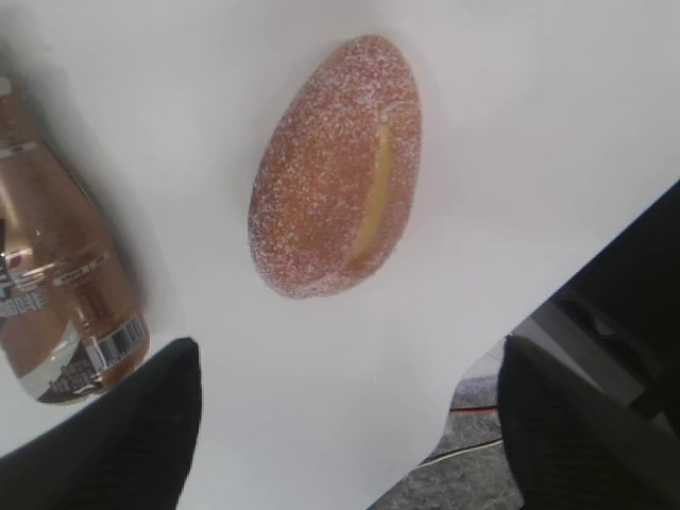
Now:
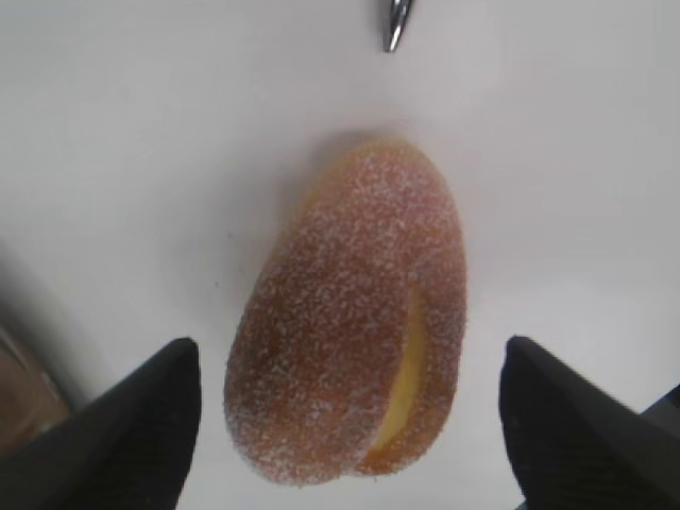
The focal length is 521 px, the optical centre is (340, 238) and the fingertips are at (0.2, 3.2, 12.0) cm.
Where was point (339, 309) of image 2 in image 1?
[334, 127]
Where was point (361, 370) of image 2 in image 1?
[347, 171]
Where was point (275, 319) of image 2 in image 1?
[291, 137]
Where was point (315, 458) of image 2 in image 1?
[313, 244]
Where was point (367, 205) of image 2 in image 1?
[354, 66]
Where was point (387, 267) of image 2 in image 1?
[366, 107]
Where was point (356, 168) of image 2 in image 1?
[348, 46]
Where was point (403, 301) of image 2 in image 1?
[376, 131]
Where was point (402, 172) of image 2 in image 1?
[379, 50]
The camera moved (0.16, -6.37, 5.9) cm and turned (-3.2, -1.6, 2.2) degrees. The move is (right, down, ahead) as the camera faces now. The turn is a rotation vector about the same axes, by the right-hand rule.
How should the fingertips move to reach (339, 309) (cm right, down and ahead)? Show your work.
In image 1: (334, 127)
Lens distortion: small
Without the rotation = (334, 127) rotated by (3.2, 1.6, -2.2) degrees = (344, 96)
Shift in y = 96 - 309 = -213 px
Pixels from centre = 96 - 238 = -142 px
Depth = (focal length · move down - pixels from centre · move ahead) / shift = (521 · (-6.37) - (-142) · 5.9) / (-213) = (-3318.77 - (-837.8)) / (-213) = -2480.97 / (-213) = 11.6 cm
Right of the camera = (x - centre x) · depth / focal length = (339 - 340) · 11.6 / 521 = 0.0 cm
Down from the camera = (y - centre y) · depth / focal length = (309 - 238) · 11.6 / 521 = 1.6 cm
From the fingertips = (right, down, depth) - fingertips = (0.0, 1.6, 11.6) - (0.2, 3.2, 12.0) = (-0.2, -1.6, -0.4) cm
Is that point where the fingertips would close? maybe
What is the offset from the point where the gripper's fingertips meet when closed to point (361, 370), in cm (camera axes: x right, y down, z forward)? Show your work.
In image 1: (347, 171)
Lens distortion: small
Without the rotation = (347, 171) rotated by (3.2, 1.6, -2.2) degrees = (359, 141)
Shift in y = 141 - 370 = -229 px
Pixels from centre = 141 - 238 = -97 px
Depth = (focal length · move down - pixels from centre · move ahead) / shift = (521 · (-6.37) - (-97) · 5.9) / (-229) = (-3318.77 - (-572.3)) / (-229) = -2746.47 / (-229) = 12.0 cm
Right of the camera = (x - centre x) · depth / focal length = (361 - 340) · 12.0 / 521 = 0.5 cm
Down from the camera = (y - centre y) · depth / focal length = (370 - 238) · 12.0 / 521 = 3.0 cm
From the fingertips = (right, down, depth) - fingertips = (0.5, 3.0, 12.0) - (0.2, 3.2, 12.0) = (0.3, -0.2, 0.0) cm
Is that point where the fingertips would close? yes
